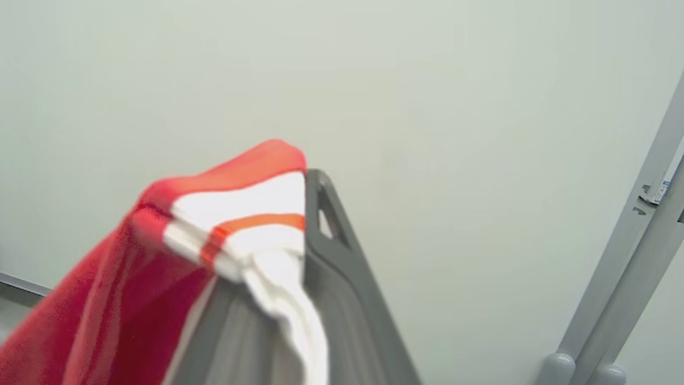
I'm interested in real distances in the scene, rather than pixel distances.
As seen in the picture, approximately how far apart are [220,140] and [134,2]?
22.2 cm

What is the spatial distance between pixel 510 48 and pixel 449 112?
0.332 feet

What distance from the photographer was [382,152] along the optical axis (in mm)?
597

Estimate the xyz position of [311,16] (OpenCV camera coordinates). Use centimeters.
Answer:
(-3.7, -22.0, 53.2)

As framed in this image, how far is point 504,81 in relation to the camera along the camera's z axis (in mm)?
550

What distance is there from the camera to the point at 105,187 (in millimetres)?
655

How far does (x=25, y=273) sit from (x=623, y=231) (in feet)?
3.086

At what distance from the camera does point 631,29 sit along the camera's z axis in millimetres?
519

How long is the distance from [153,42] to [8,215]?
1.408 feet

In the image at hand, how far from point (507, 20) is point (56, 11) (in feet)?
1.968

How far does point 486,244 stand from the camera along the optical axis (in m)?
0.633

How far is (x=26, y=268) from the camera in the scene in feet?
2.409

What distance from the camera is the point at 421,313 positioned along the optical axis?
2.240ft

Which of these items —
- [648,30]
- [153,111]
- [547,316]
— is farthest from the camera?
[547,316]

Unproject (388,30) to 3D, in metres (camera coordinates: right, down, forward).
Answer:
(0.057, -0.198, 0.534)

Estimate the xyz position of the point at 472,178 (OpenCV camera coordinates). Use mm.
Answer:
(168, -20, 601)

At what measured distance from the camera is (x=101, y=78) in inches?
23.09

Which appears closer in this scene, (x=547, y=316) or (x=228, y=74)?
(x=228, y=74)

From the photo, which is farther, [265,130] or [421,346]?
[421,346]

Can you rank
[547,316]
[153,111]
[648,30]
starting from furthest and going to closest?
[547,316]
[153,111]
[648,30]

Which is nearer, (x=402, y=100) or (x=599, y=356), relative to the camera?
(x=402, y=100)

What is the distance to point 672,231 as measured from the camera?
0.604m

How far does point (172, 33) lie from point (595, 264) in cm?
63.9
